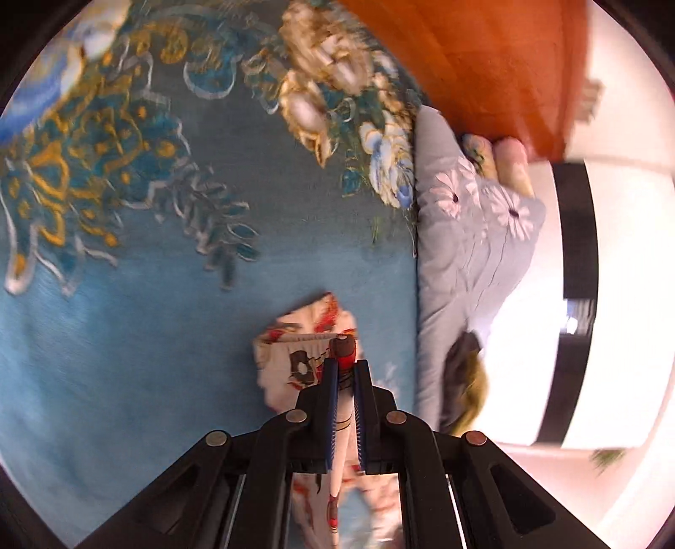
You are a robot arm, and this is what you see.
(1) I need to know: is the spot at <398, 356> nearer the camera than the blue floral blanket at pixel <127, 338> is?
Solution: no
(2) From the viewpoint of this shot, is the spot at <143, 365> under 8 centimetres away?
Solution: no
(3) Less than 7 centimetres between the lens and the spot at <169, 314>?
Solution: no
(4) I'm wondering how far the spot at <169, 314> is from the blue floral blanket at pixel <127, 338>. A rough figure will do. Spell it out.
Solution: four centimetres
